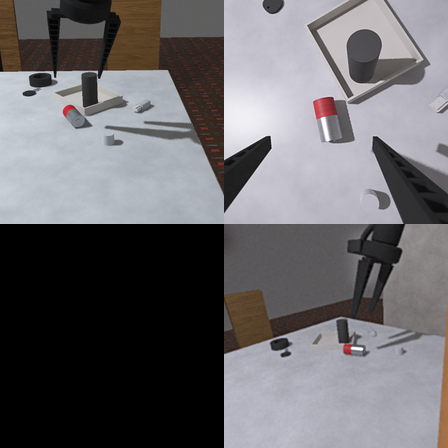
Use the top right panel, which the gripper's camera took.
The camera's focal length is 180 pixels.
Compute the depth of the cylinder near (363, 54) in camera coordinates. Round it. 6 in.
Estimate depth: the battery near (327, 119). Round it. 8 in.
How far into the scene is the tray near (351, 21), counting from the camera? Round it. 9 in.
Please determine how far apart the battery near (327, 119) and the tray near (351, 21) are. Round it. 5 in.
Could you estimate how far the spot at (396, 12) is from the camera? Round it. 9 in.
